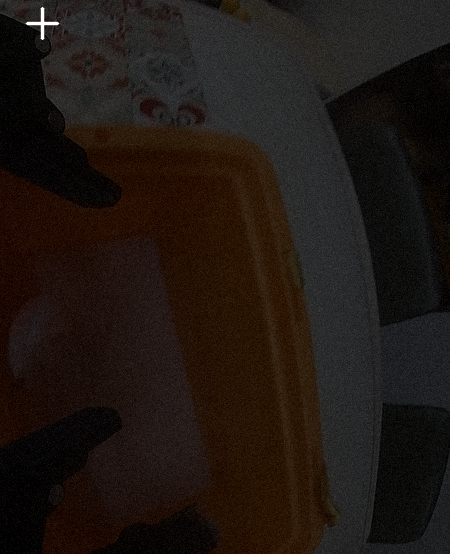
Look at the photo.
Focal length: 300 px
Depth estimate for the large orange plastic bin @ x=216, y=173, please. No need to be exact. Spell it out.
six inches
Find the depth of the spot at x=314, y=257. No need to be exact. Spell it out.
sixteen inches
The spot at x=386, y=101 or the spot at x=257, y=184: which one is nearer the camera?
the spot at x=257, y=184
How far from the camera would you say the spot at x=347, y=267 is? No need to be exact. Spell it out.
eighteen inches
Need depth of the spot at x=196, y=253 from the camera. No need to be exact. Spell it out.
eight inches
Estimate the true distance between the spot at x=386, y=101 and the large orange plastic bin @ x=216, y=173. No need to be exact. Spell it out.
forty-six inches
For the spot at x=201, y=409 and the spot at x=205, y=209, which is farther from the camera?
the spot at x=201, y=409
